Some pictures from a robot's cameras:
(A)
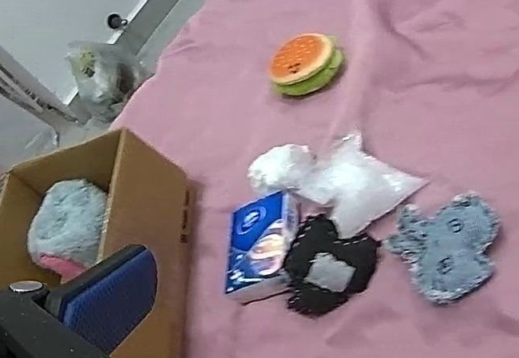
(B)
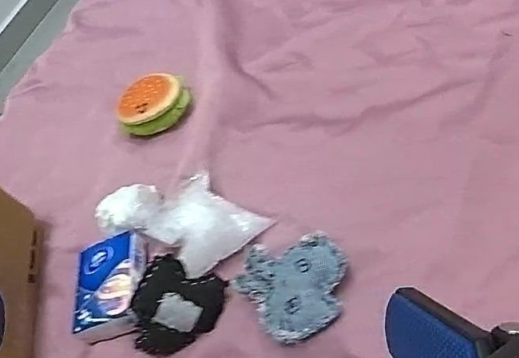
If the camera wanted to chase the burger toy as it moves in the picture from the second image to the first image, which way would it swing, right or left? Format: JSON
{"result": "right"}
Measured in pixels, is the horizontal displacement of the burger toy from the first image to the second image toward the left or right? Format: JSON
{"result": "left"}
